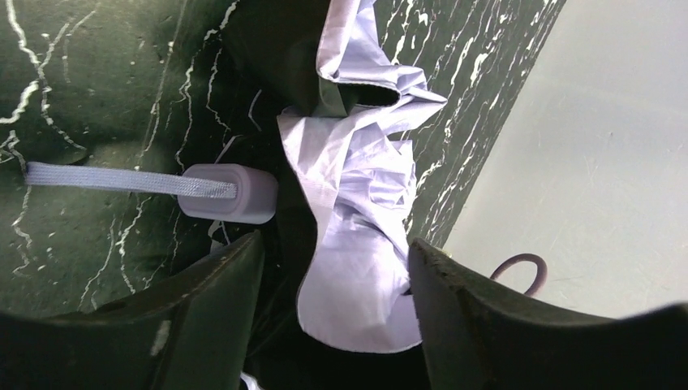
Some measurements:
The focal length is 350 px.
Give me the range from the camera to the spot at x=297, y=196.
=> 15.0cm
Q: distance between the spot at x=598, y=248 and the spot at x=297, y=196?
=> 60.9cm
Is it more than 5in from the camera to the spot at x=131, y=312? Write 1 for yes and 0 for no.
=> 0
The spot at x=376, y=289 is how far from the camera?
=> 16.5cm
